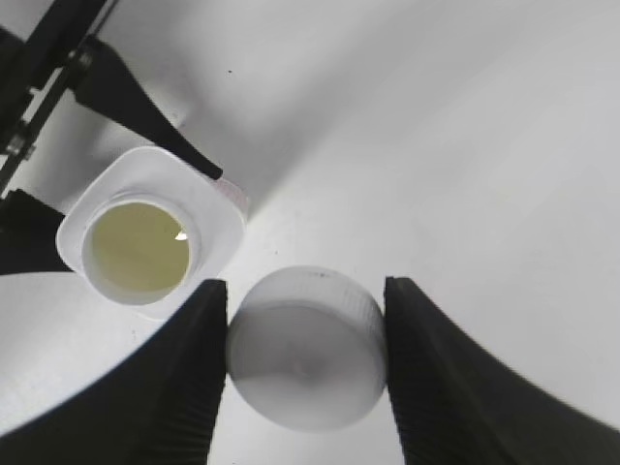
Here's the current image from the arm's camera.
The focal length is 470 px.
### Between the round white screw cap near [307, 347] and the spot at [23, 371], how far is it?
24.6 cm

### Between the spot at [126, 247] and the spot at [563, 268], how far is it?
24.9 cm

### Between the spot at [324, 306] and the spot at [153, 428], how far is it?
4.7 cm

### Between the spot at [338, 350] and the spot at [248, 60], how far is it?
19.2 cm

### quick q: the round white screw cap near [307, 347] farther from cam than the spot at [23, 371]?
no

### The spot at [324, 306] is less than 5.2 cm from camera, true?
no

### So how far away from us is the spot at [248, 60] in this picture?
25.6 cm

